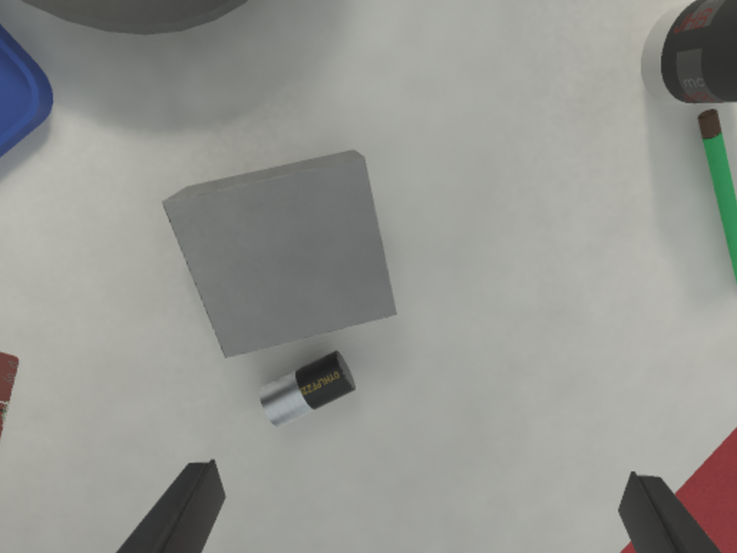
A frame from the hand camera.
shift to point the fingers at the box at (284,251) (inches)	left by 2 and up by 1
fingertip-to-bottle lateral offset (inches)	right by 5
the pen side-to-side offset from the fingertips (inches)	right by 7
left/right shift for pixel (638,275) (inches)	right by 6
